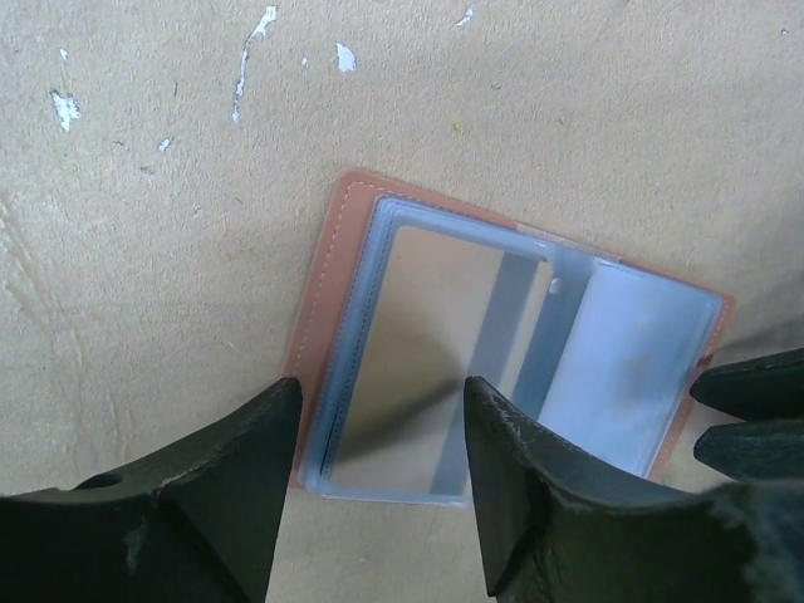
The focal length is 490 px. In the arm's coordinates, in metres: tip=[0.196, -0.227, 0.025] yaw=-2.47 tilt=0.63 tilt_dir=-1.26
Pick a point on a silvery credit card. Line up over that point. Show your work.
Silvery credit card: at (427, 347)
Spot straight below the gripper: (374, 375)
Gap right in the picture ≈ 0.018 m
Gap up in the picture ≈ 0.008 m
Picture right, in the arm's axes = (cos(yaw), sin(yaw)) = (cos(-2.47), sin(-2.47)) = (-0.783, -0.622)
Picture up, in the arm's axes = (-sin(yaw), cos(yaw)) = (0.622, -0.783)
Move = gap right · picture right + gap up · picture up = 0.018 · (-0.783, -0.622) + 0.008 · (0.622, -0.783) = (-0.009, -0.017) m
New position = tip + move = (0.196, -0.227) + (-0.009, -0.017) = (0.187, -0.244) m
Distance to move = √((-0.009)² + (-0.017)²) = 0.019 m
Lined up to begin with (within 0.02 m)? 0.019 < 0.02, so yes
